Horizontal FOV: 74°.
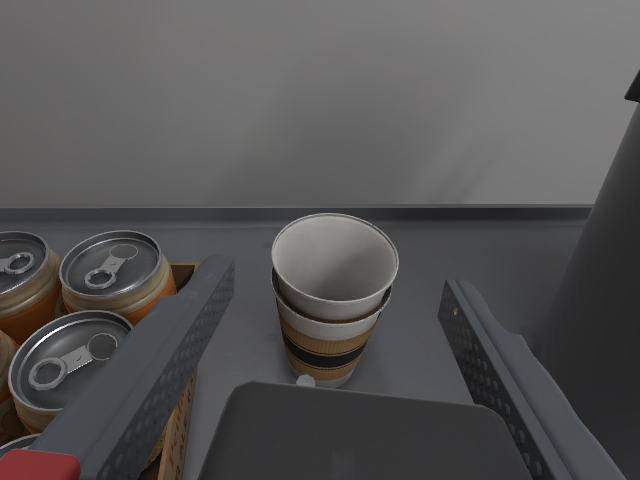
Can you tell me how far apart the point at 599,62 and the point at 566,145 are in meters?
0.158

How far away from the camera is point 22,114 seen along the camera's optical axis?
0.692 meters

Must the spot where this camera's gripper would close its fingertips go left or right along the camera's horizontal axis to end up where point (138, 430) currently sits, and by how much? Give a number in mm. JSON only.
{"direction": "left", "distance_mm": 44}

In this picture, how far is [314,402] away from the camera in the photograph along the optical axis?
0.151 feet

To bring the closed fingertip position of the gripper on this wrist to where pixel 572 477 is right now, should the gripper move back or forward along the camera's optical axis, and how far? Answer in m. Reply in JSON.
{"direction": "back", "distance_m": 0.088}

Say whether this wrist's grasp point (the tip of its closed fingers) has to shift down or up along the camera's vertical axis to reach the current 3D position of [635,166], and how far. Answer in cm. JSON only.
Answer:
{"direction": "up", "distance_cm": 5.7}

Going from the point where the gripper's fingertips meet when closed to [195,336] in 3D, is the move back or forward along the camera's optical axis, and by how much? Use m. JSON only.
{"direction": "back", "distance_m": 0.048}

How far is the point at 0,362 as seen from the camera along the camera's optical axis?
218 millimetres

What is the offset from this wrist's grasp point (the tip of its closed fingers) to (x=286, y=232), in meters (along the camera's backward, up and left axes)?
(-0.102, 0.023, 0.028)

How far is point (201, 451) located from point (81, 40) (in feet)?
2.032

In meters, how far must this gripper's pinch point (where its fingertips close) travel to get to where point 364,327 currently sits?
0.098

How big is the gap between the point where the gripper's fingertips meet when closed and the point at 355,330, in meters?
0.094

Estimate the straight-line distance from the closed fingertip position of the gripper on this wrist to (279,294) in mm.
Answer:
106

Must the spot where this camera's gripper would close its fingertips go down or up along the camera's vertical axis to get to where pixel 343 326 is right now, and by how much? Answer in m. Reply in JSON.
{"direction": "down", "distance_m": 0.031}

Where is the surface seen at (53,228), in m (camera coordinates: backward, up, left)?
(-0.421, 0.011, 0.263)

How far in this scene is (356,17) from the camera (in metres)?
0.641

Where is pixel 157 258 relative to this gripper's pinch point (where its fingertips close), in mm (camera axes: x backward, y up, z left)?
(-110, 6, 112)

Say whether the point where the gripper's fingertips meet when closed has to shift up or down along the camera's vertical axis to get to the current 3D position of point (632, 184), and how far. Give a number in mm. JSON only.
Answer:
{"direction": "up", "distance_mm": 47}

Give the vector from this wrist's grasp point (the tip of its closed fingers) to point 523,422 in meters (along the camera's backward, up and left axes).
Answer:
(0.074, -0.022, -0.038)

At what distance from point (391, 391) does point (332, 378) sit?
0.167 ft
